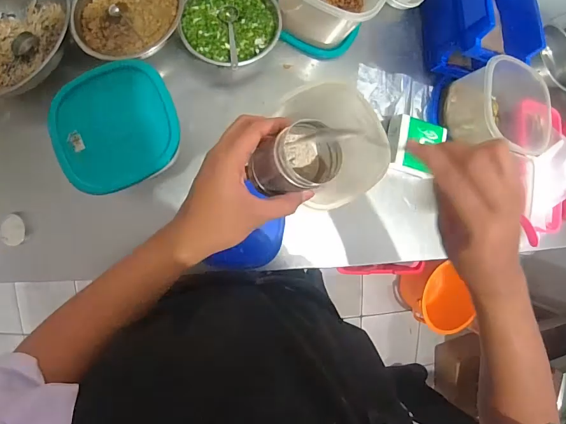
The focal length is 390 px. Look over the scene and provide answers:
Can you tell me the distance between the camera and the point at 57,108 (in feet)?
1.471

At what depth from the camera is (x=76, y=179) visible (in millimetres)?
466

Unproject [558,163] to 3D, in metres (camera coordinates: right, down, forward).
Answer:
(0.628, -0.122, 0.724)

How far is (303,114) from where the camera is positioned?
1.891 feet

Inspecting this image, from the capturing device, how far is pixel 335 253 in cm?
73.3

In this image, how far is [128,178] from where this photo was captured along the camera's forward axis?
1.588 feet

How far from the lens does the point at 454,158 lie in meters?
0.282

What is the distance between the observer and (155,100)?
0.481 metres

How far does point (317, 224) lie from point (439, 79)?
1.312 feet

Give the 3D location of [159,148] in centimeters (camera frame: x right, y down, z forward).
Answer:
(-15.8, -8.4, 48.8)

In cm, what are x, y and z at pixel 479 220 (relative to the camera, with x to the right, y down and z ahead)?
(15.2, 0.4, 27.5)

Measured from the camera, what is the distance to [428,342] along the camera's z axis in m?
1.727

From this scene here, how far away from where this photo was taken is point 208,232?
1.242 feet
